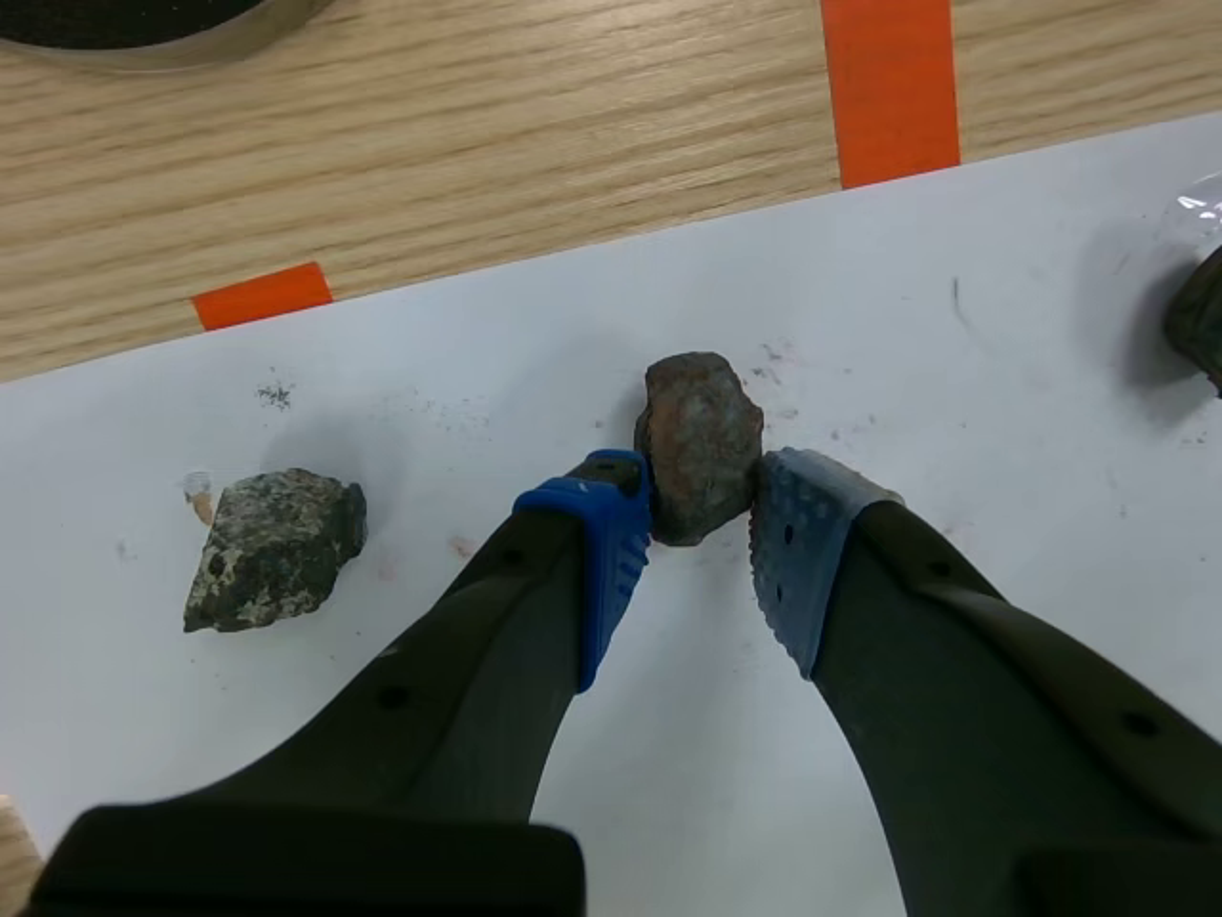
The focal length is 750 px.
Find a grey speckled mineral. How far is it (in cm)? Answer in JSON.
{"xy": [273, 547], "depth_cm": 10.2}
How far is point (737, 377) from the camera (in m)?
0.126
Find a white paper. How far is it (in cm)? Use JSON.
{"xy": [993, 383], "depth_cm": 13.1}
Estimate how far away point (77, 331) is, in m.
0.111
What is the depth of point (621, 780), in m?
0.145
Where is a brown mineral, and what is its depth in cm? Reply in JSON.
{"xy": [701, 446], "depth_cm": 12.8}
